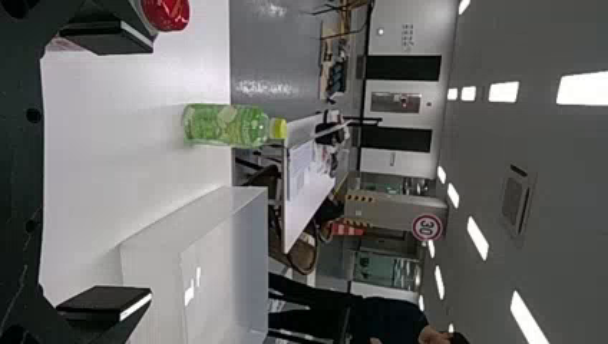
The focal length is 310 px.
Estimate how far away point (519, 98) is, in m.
4.139
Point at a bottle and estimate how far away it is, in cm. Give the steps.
Pixel: (235, 125)
Opposite edges: (183, 124), (285, 127)
Size in the image = √((285 - 183)² + (127 - 124)²) = 102 px
Actual size ≈ 15.3 cm
Distance from the camera = focal length × actual size / size in the image = 310 × 15.3 / 102 = 46.5 cm
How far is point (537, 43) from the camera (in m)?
3.840
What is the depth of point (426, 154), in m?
9.314
